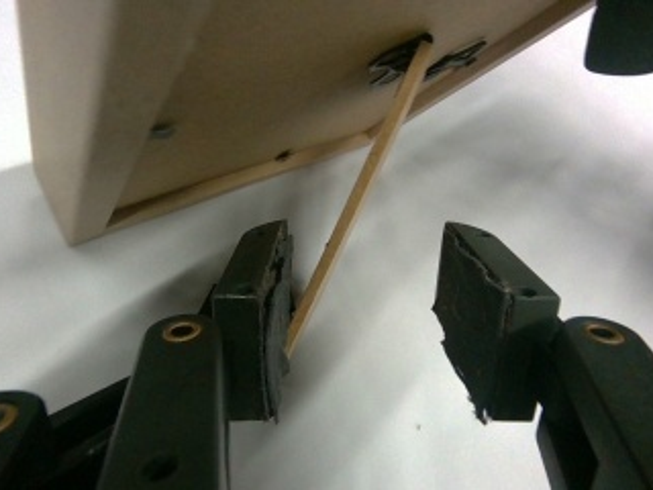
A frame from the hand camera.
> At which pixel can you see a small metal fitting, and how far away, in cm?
398,64, 9.5 cm
